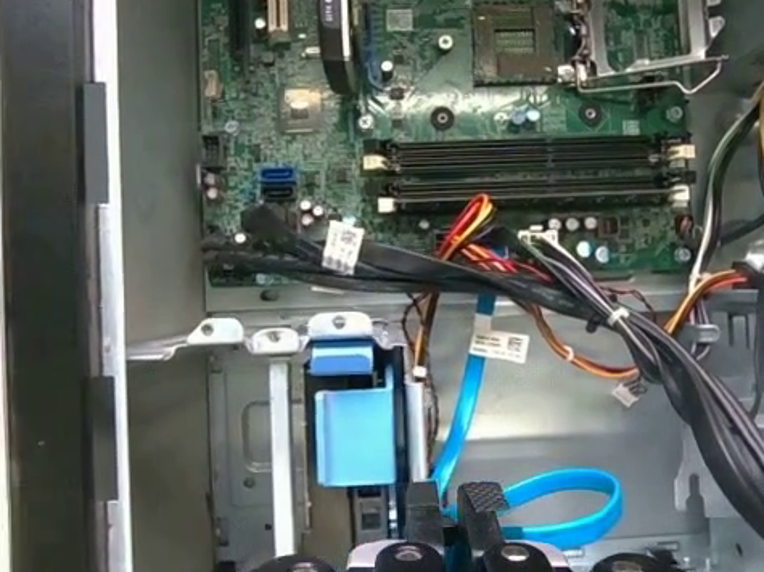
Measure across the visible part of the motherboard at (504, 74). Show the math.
Actual size ≈ 23.5 cm
Endpoints: (203, 74), (676, 74)
Size in the image = 676 - 203 = 473 px
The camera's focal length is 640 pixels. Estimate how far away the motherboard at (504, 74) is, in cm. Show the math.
Depth = focal length × actual size / size in the image = 640 × 23.5 / 473 = 31.8 cm
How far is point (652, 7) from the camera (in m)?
0.326
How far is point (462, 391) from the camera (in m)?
0.280
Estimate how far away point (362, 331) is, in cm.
17.6
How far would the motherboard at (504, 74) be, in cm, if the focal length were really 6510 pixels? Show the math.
Depth = focal length × actual size / size in the image = 6510 × 23.5 / 473 = 323.4 cm
